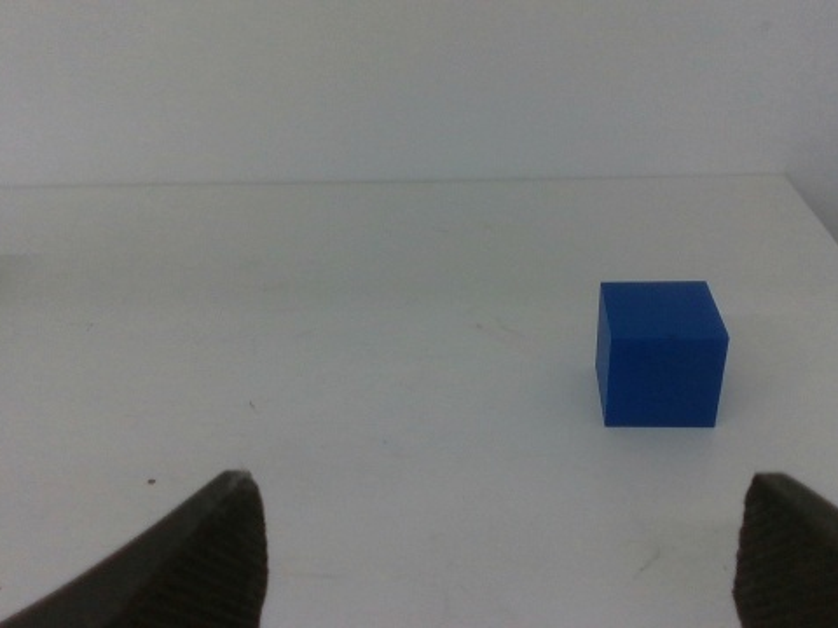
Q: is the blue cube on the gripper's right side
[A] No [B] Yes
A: [B] Yes
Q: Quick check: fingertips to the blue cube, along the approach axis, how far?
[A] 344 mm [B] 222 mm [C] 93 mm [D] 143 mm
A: [B] 222 mm
